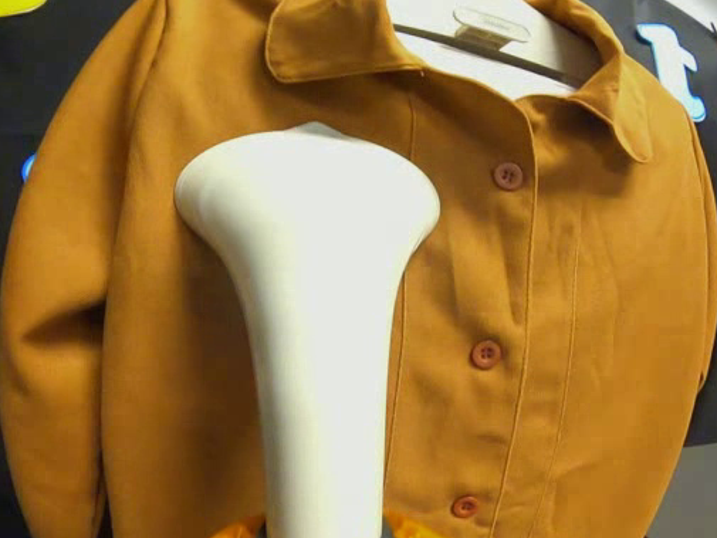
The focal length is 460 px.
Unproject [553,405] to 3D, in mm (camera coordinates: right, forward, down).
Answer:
(105, 222, 80)

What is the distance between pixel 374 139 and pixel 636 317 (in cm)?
18.4

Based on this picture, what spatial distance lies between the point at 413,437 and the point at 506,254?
111mm

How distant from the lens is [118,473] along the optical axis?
16.8cm

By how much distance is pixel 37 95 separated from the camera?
49.0cm

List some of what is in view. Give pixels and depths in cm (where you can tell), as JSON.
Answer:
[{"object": "white hanger", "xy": [477, 3]}, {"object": "white garment steamer", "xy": [318, 358], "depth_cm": 11.5}, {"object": "mustard-brown button-up jacket", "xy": [545, 330], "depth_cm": 22.1}]

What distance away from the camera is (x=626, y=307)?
0.765 feet

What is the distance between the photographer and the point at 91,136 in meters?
0.183

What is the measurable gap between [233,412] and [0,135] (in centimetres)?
60.2

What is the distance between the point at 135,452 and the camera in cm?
17.0

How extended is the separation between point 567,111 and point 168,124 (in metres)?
0.198

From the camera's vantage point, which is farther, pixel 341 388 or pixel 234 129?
pixel 234 129

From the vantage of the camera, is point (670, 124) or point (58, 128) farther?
point (670, 124)

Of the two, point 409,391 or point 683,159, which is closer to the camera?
point 409,391

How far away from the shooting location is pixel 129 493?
0.548 feet

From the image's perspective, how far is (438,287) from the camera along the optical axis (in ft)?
0.697

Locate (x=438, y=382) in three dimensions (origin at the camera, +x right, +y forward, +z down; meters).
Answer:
(0.038, 0.212, 0.061)

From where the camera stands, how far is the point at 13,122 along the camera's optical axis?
1.579 ft
